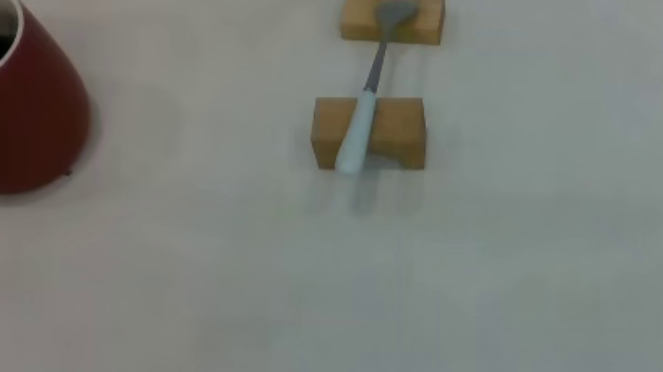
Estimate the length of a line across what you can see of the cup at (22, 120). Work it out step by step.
Real span ≈ 10.0 cm
Endpoints: (22, 4), (22, 192)
Span in pixels = 192 - 4 = 188 px
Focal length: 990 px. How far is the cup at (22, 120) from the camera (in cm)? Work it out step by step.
Distance from the camera = focal length · real span / span in pixels = 990 · 10.0 / 188 = 52.7 cm
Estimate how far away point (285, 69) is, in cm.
58.8
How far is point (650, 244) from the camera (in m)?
0.532
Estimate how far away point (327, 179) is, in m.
0.551
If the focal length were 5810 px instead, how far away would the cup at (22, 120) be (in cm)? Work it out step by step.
Distance from the camera = focal length · real span / span in pixels = 5810 · 10.0 / 188 = 309.0 cm
